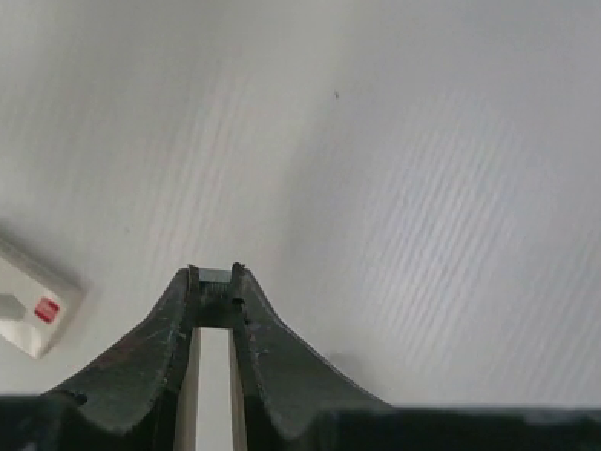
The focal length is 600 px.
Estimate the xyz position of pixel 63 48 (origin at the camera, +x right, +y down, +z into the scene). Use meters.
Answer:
(-0.094, -0.071, 0.227)

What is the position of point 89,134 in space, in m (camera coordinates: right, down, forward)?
(-0.085, -0.037, 0.234)

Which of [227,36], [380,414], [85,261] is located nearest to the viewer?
[380,414]

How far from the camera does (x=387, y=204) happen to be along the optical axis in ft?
0.782

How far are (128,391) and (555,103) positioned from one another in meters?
0.203

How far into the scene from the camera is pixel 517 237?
0.240 metres

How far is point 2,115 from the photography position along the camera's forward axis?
0.233m

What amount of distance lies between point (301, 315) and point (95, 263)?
0.290ft

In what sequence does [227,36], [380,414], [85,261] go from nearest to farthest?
[380,414] → [227,36] → [85,261]

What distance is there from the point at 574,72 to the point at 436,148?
0.055 meters

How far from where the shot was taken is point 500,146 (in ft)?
0.763

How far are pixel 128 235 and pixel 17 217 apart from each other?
0.049 metres

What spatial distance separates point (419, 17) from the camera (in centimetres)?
22.3

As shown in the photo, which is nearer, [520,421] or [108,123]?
[520,421]

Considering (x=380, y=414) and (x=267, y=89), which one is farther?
(x=267, y=89)

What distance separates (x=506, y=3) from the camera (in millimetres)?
222

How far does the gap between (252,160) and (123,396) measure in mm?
169

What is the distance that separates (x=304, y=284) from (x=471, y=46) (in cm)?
11.0

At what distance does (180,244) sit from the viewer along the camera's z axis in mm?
243

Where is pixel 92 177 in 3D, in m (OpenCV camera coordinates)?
(-0.085, -0.020, 0.238)

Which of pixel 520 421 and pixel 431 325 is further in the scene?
pixel 431 325

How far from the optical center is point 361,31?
0.736ft

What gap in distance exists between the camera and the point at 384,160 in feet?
0.769
